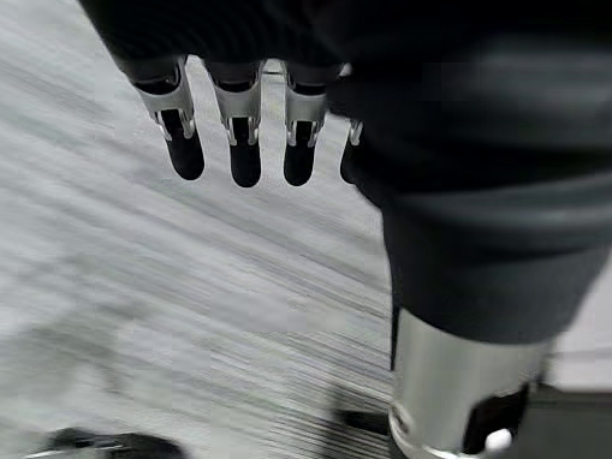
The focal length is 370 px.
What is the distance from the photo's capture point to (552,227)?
6.2cm

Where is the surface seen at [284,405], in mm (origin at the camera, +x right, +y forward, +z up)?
(-35, 581, -281)

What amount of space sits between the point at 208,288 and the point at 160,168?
0.736 feet

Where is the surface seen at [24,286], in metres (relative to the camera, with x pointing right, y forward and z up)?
(-0.393, 0.512, -0.080)

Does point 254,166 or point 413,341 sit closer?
point 413,341

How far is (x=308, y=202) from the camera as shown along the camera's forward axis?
0.736m

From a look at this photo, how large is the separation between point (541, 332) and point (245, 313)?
1.836ft

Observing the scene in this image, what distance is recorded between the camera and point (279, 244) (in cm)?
68.0

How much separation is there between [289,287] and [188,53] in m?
0.594

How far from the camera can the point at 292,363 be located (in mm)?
610

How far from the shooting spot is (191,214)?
0.640 metres

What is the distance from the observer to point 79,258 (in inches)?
21.69

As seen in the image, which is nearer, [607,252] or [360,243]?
[607,252]

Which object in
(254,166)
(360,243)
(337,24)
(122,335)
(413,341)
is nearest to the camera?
(337,24)

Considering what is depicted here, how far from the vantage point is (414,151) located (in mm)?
63

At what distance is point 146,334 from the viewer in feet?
1.791

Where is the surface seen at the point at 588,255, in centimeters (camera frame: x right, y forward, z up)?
(5.1, 7.0, -0.5)

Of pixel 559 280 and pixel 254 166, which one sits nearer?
pixel 559 280

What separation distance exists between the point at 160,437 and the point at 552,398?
0.480 m

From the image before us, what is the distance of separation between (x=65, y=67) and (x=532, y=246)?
0.794m

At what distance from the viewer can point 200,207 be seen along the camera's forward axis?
65.0cm

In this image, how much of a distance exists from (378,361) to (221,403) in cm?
29.0

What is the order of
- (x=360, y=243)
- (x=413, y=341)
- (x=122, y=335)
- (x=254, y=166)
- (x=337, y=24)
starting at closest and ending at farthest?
(x=337, y=24), (x=413, y=341), (x=254, y=166), (x=122, y=335), (x=360, y=243)
